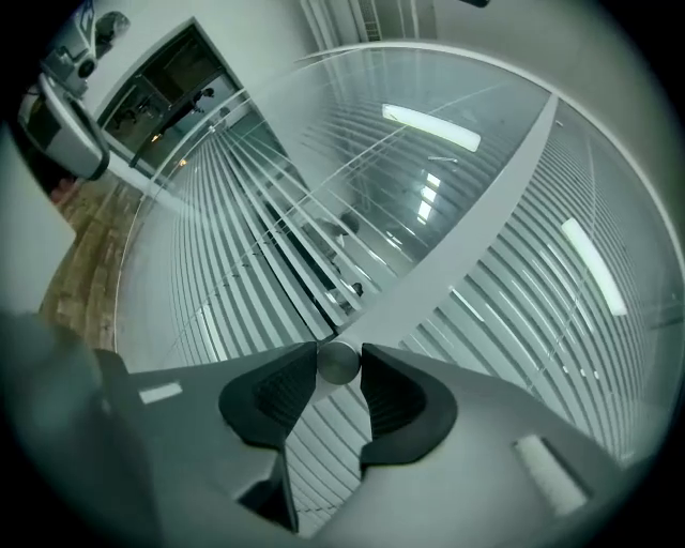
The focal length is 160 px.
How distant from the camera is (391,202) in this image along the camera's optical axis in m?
0.173

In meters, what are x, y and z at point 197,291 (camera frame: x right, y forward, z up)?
(-0.247, 0.219, -0.036)

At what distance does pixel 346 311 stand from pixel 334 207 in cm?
12.5

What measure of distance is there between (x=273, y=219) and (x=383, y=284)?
0.172 metres

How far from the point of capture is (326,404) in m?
0.128

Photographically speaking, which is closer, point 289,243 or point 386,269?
point 386,269

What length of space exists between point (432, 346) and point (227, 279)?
0.865ft

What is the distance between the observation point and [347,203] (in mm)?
188

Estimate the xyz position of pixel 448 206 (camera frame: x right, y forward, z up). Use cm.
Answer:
(11.7, 15.3, 7.1)

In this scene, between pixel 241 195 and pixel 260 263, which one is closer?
pixel 260 263

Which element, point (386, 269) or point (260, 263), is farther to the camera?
point (260, 263)

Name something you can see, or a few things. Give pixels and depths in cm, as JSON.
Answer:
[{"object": "small round metal knob", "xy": [339, 361], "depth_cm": 11.6}]

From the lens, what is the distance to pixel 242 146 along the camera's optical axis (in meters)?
0.333

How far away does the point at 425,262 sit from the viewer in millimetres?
117

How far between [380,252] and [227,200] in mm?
309

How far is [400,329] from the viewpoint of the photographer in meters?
0.108

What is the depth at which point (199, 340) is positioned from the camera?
0.190 meters

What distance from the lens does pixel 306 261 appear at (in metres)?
0.180
